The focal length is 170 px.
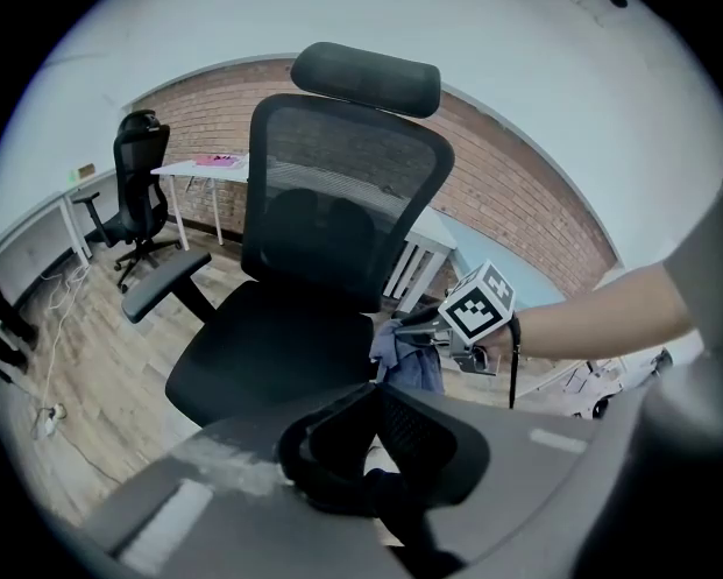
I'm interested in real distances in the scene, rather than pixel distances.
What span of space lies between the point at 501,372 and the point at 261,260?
178.2 centimetres

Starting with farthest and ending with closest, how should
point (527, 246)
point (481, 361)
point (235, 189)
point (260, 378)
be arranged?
1. point (235, 189)
2. point (527, 246)
3. point (260, 378)
4. point (481, 361)

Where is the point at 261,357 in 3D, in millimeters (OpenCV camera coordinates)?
(-254, 167, 394)

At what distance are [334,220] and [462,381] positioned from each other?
123.9 centimetres

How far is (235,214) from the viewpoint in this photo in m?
1.26

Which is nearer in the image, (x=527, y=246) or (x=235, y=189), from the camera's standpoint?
(x=527, y=246)

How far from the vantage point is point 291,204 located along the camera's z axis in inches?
16.23

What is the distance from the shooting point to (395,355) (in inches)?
11.37

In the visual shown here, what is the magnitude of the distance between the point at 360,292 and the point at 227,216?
152.6 cm

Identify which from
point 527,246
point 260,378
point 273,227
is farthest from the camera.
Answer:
point 527,246

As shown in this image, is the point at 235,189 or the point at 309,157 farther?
the point at 235,189

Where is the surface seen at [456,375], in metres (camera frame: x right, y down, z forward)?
(0.650, 0.589, 1.025)

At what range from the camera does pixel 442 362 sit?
1084 millimetres

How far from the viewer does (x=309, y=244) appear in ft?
1.51

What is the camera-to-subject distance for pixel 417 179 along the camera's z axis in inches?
14.38

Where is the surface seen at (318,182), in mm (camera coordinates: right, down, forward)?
(-106, -260, 387)

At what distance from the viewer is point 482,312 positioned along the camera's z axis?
17.5 centimetres

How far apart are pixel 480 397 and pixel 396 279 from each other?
1.05m

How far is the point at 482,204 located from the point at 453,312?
1.13 m

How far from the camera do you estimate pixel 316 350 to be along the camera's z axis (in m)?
0.45

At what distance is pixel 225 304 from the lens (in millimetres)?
464

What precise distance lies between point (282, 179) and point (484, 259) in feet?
2.37

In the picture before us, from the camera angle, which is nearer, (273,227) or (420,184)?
(420,184)
